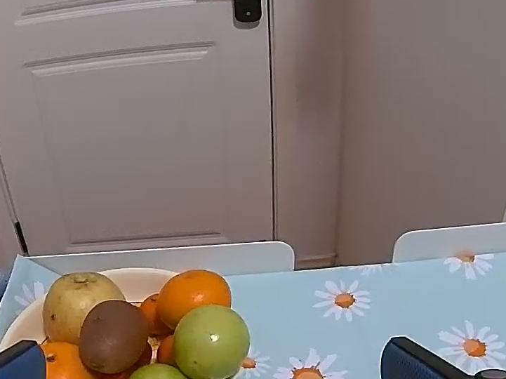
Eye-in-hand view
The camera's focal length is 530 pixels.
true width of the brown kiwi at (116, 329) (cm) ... 5
